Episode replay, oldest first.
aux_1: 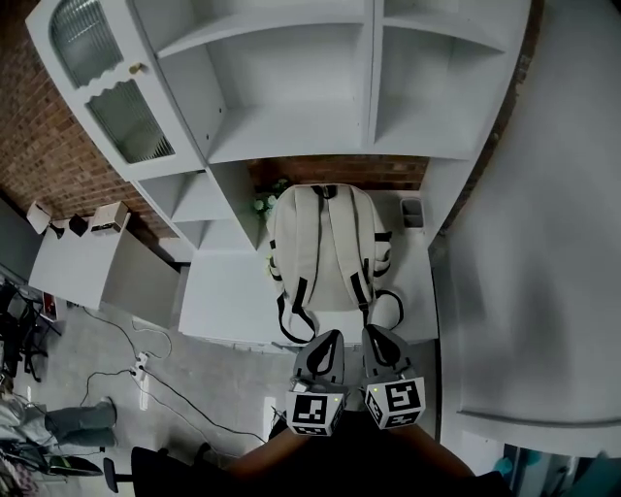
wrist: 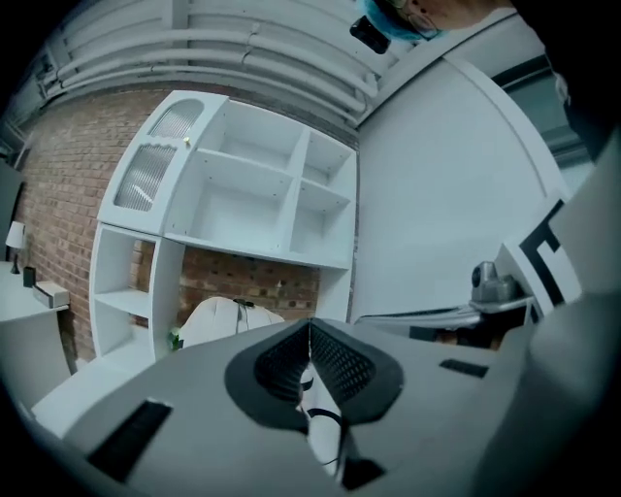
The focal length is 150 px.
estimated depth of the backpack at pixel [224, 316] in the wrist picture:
0.359m
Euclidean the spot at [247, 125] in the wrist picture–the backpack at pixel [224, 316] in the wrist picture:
0.855m
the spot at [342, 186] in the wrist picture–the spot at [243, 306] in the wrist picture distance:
0.730m
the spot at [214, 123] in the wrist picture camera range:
0.436m
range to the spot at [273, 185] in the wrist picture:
0.611m
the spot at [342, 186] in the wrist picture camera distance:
0.754m
